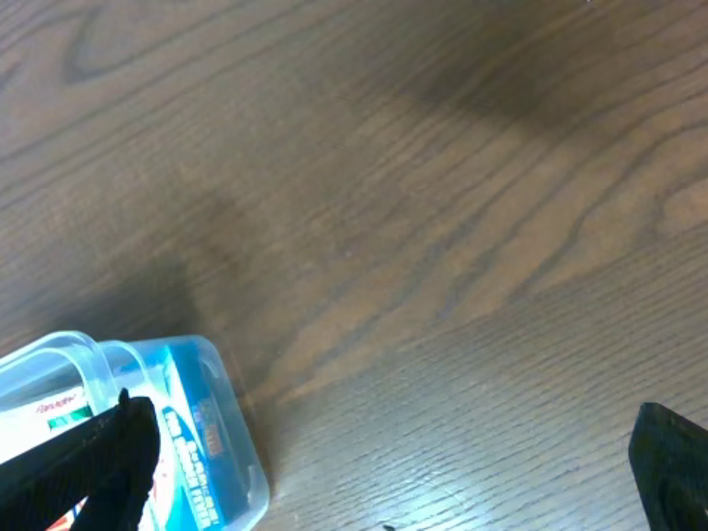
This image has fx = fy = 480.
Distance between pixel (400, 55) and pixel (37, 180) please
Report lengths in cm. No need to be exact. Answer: I get 26 cm.
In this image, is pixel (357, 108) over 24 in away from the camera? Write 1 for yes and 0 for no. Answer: 0
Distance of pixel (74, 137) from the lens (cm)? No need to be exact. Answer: Close to 33 cm.
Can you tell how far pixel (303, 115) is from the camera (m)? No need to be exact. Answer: 0.28 m from the camera.
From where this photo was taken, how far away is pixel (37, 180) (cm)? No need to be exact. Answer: Maybe 34 cm.
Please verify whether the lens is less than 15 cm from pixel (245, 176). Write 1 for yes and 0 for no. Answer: 0
